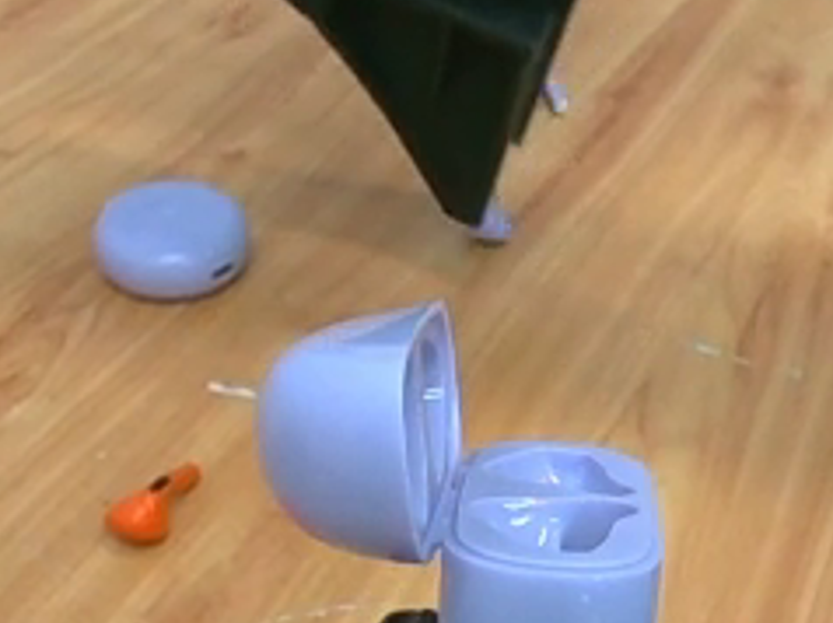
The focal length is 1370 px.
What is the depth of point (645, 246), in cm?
48.4
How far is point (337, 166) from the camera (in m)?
0.507
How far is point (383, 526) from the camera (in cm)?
12.4
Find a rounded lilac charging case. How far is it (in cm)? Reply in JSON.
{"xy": [544, 530], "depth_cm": 12.5}
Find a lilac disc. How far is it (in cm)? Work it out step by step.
Position in the image: (169, 239)
Edge pixels: (96, 241), (250, 241)
Apparent size = 250 − 96 = 154 px
Physical size ≈ 4.8 cm
Distance = focal length × physical size / apparent size = 1370 × 4.8 / 154 = 42.7 cm
